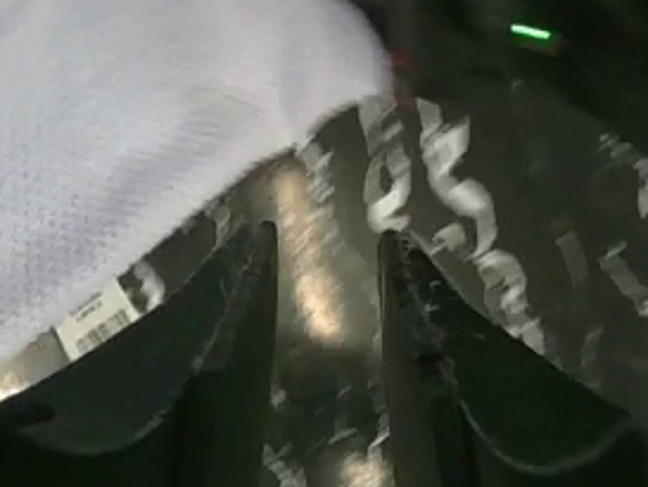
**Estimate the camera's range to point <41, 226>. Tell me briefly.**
33cm from the camera.

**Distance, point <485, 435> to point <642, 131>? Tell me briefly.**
It's about 16cm.

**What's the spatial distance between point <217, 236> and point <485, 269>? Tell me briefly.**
Best guess: 14cm.

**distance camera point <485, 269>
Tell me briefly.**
Roughly 45cm.

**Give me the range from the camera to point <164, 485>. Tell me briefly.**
That's 7cm.

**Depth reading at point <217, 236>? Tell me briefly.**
It's 39cm away.

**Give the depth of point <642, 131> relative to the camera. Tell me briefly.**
Close to 21cm.

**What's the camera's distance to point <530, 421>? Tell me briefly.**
It's 8cm away.

